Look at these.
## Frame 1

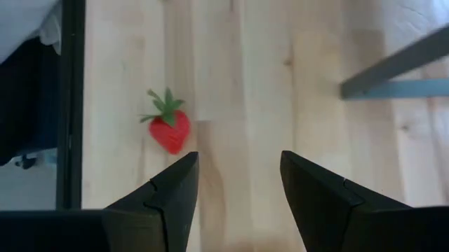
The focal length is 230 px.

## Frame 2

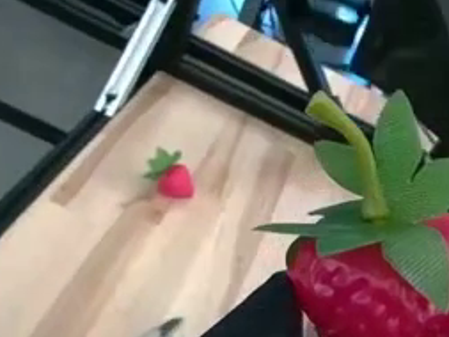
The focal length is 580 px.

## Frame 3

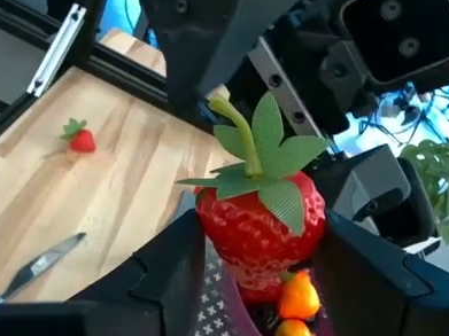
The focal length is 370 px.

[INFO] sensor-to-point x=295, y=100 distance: 6.5 inches
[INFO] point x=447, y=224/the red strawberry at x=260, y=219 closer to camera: the red strawberry at x=260, y=219
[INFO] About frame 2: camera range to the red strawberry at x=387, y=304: 3.4 inches
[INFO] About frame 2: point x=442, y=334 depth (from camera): 3.3 inches
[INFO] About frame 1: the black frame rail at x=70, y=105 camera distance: 7.6 inches
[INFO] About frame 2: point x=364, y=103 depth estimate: 30.5 inches
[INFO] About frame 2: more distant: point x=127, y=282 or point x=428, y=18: point x=127, y=282
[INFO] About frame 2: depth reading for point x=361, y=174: 3.8 inches
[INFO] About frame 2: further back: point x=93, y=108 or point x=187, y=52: point x=187, y=52
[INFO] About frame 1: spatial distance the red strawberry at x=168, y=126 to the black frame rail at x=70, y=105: 3.7 inches
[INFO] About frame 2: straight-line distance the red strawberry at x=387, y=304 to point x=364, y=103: 28.2 inches
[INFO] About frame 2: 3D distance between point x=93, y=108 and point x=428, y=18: 18.7 inches
